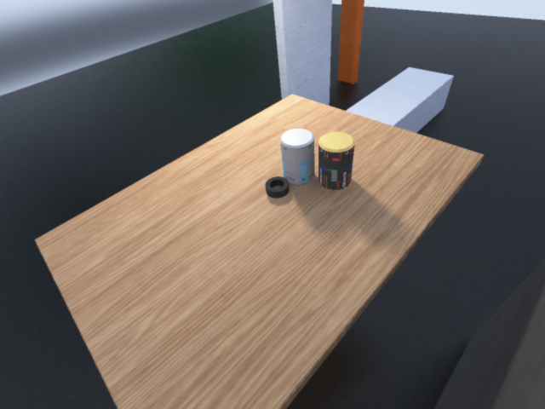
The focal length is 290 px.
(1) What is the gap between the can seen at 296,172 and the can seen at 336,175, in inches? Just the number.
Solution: 0.4
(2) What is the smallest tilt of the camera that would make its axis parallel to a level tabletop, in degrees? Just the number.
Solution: 44
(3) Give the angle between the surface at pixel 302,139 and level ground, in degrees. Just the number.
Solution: 1
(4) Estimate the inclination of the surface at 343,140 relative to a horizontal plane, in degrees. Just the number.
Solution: 0
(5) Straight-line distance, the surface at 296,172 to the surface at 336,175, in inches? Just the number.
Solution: 3.5
